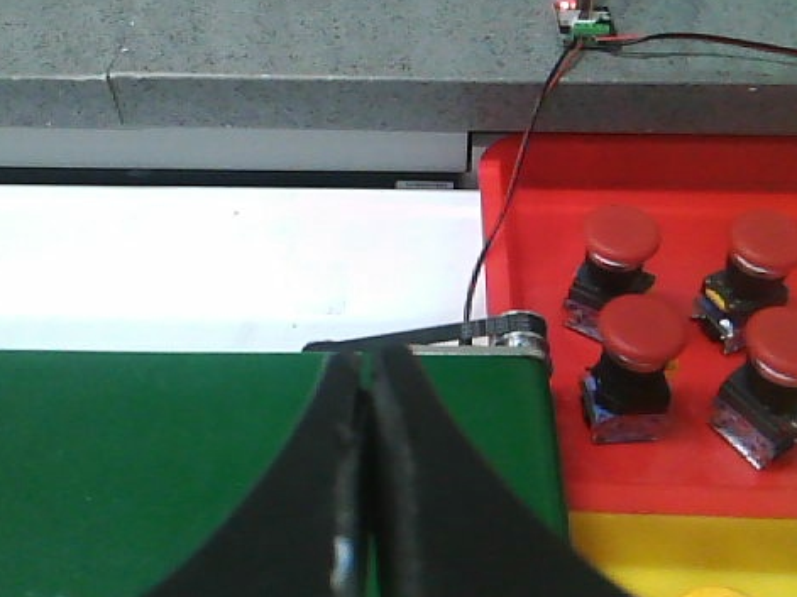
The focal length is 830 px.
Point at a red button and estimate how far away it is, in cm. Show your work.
Location: (643, 332)
Endpoints: (601, 333), (684, 333)
Size in pixels = 684 - 601 = 83 px
Actual size: about 3.6 cm
Distance from the camera = focal length * actual size / size in pixels = 830 * 3.6 / 83 = 36.0 cm
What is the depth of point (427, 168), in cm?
56.2
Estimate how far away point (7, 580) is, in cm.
31.3
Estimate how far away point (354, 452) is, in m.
0.087
